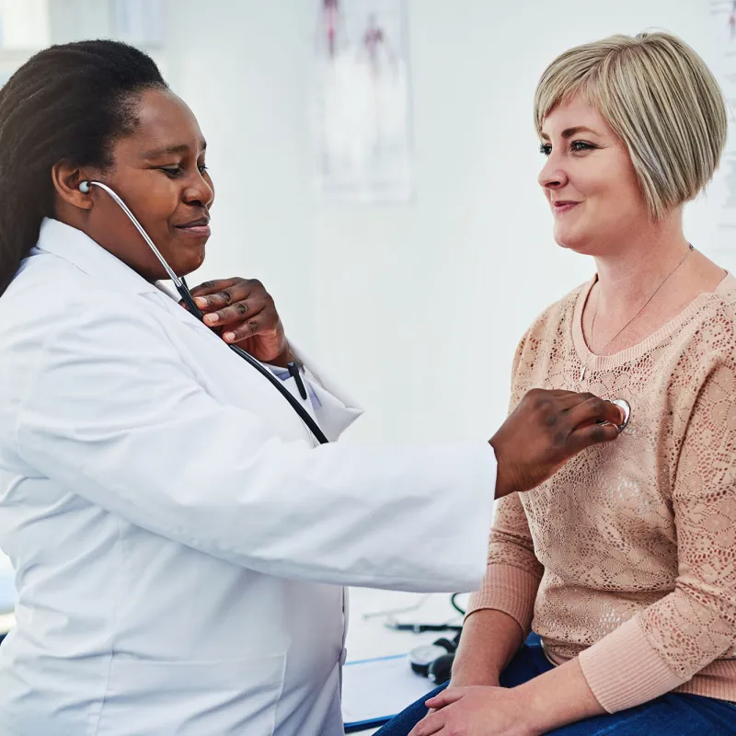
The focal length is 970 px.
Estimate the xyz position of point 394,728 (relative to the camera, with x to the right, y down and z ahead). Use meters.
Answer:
(0.04, 0.52, 1.40)

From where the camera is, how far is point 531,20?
2510 mm

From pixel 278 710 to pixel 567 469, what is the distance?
0.51 m

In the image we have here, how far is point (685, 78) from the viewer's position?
4.18 ft

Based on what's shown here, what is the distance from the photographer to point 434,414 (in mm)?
3068

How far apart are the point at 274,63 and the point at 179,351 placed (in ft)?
7.59

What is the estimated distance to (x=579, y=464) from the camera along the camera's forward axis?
1340 millimetres

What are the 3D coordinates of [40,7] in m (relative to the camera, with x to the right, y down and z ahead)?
(-1.03, -1.13, 3.04)

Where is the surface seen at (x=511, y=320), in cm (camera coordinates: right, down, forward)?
(40, -13, 271)

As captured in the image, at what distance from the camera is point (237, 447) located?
3.59 ft

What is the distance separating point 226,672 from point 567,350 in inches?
26.1

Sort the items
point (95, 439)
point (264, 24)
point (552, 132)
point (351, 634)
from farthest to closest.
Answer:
point (264, 24) > point (351, 634) > point (552, 132) > point (95, 439)

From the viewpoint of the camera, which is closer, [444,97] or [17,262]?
[17,262]

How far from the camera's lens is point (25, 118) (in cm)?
122

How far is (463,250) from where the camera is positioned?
2.87m

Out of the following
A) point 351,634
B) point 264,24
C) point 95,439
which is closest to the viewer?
point 95,439

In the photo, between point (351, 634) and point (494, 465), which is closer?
point (494, 465)

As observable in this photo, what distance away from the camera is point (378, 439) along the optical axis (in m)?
3.33

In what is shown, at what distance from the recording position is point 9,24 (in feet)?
10.1

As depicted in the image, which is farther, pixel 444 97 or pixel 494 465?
pixel 444 97

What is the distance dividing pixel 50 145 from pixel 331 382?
0.61 m

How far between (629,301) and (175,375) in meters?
0.65

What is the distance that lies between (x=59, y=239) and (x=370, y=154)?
6.58ft
